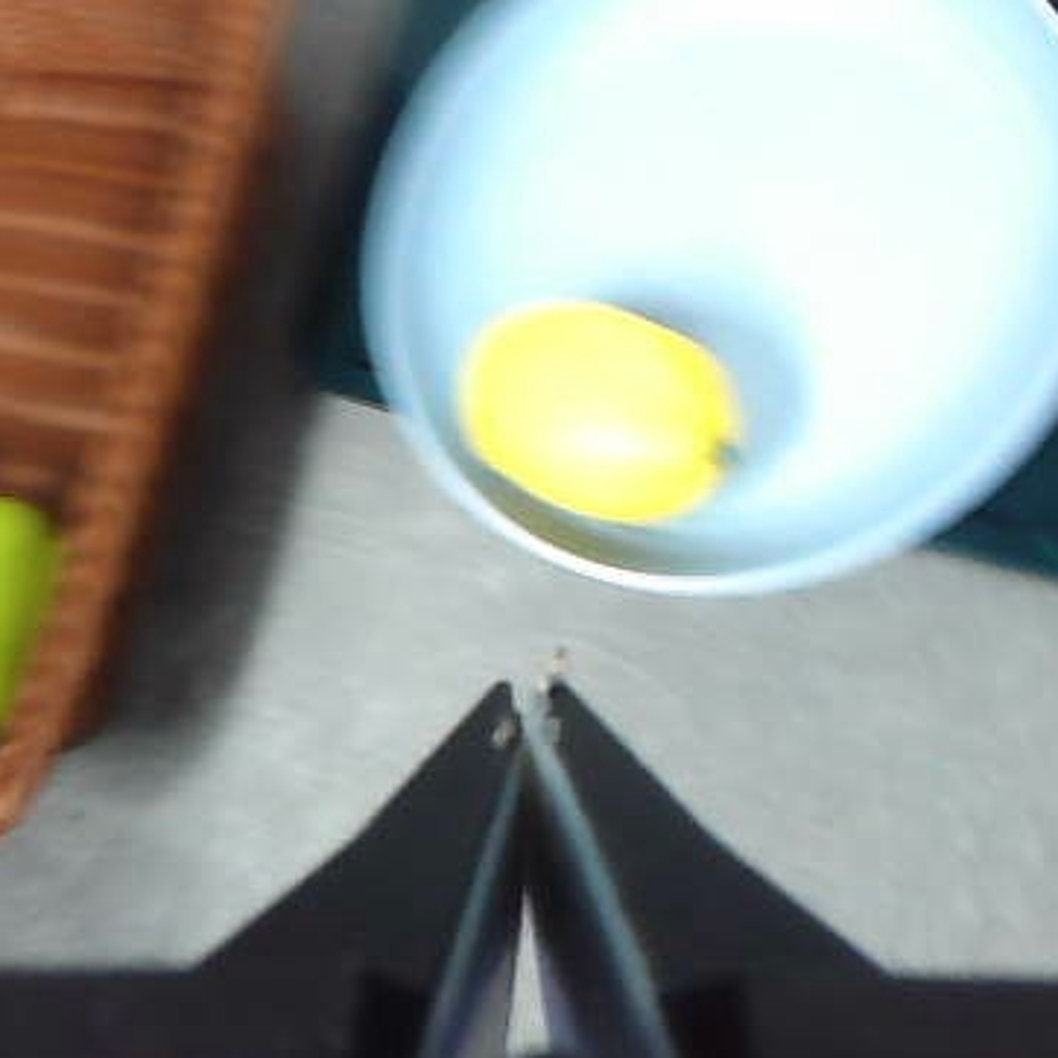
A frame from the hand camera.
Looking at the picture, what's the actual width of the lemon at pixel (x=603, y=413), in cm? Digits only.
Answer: 5.2
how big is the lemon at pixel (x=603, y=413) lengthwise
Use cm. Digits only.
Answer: 7.5
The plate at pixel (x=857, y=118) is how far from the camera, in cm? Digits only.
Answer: 36.7
